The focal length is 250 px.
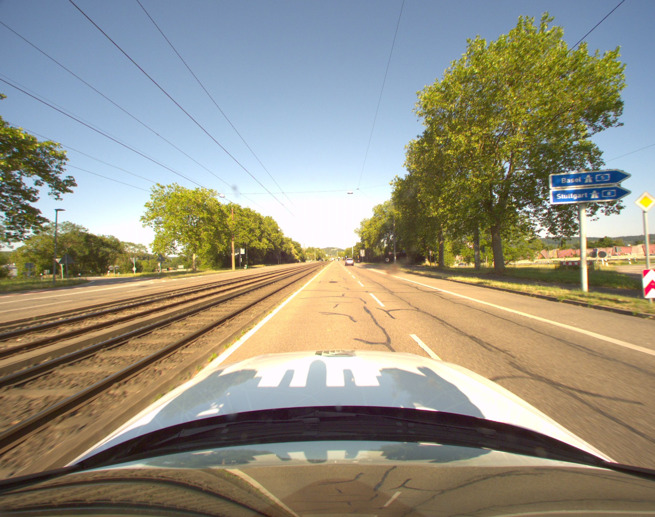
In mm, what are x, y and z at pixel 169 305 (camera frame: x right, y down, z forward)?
(-5886, 1710, 8852)

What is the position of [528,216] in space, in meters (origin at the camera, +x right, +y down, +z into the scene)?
(16.89, -3.44, 21.13)

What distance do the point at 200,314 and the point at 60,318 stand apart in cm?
394

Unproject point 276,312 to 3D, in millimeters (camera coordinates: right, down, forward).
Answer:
(-1615, 1590, 7122)

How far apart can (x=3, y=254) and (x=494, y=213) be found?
83312 mm

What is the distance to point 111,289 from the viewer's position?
16.0 m

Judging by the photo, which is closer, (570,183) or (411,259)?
(570,183)

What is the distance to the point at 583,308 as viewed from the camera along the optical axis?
23.3ft

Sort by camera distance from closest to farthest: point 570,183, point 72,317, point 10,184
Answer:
point 72,317 → point 570,183 → point 10,184

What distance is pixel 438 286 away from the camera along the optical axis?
12920 millimetres

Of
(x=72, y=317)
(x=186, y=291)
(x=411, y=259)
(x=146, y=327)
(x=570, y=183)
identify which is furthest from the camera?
(x=411, y=259)

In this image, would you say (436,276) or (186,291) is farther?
(436,276)

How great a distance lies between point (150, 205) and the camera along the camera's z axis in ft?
129

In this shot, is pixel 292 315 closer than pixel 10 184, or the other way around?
pixel 292 315

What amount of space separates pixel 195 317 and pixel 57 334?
2891 mm

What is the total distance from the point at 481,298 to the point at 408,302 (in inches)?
121

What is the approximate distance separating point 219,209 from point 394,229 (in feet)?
115

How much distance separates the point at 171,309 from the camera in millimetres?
7872

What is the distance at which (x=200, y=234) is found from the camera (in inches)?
1609

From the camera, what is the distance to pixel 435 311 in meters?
6.95

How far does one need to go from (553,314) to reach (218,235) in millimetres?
43294

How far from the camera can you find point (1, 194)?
17214 mm

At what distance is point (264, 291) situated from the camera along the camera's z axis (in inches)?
506
